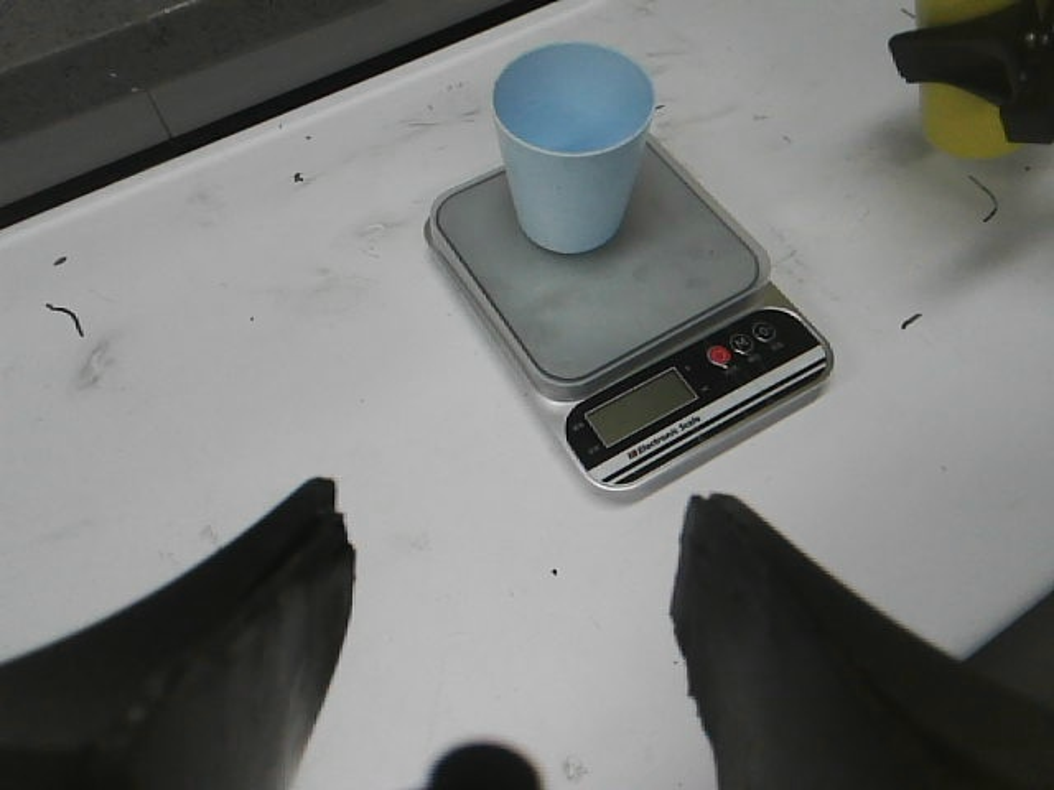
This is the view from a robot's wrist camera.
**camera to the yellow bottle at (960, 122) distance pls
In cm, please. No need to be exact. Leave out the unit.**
42

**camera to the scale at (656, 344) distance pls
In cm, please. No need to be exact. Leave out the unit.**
40

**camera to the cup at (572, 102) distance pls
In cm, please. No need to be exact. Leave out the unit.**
40

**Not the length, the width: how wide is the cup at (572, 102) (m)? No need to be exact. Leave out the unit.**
0.06

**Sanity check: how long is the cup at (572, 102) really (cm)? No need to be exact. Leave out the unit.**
10

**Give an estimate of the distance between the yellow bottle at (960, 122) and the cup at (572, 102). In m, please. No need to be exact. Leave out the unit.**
0.20

